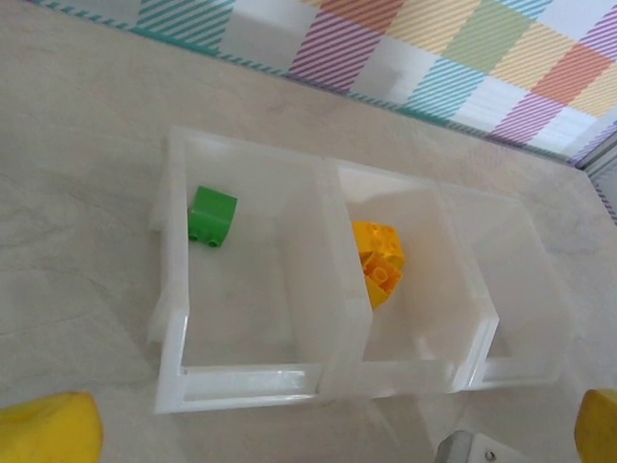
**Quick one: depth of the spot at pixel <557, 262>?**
61 centimetres

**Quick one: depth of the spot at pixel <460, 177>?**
62 centimetres

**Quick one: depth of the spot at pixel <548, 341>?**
44 centimetres

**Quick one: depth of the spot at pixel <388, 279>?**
40 centimetres

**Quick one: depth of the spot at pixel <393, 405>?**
38 centimetres

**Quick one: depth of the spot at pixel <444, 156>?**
63 centimetres

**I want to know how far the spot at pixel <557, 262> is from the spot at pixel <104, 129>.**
55 centimetres

